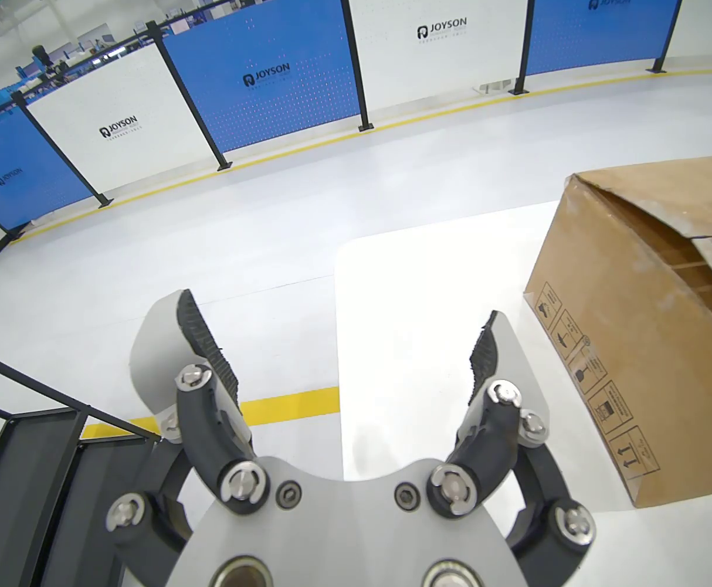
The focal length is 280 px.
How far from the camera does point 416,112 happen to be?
258.8cm

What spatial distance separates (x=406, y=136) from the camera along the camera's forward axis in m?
2.324

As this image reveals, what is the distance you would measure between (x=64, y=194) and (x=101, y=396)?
9.468 ft

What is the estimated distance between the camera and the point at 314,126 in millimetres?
2552

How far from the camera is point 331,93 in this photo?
7.810 ft

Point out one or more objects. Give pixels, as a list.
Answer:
- box (631, 348)

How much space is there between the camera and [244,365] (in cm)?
117.0

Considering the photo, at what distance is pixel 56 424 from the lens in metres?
0.675

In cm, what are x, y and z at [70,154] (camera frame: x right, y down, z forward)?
(-272.3, -133.4, 240.7)

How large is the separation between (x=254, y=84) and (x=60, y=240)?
223.0 cm

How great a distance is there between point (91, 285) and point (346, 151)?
83.01 inches

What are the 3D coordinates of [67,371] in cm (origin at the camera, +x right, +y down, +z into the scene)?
(-143.5, 38.5, 125.0)

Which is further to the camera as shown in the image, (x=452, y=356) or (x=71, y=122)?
(x=71, y=122)

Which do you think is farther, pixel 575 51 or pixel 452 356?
pixel 575 51

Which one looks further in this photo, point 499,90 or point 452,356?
point 499,90

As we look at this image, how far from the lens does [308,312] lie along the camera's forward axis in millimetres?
1303

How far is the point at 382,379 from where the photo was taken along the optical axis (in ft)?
1.068

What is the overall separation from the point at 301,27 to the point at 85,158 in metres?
2.330
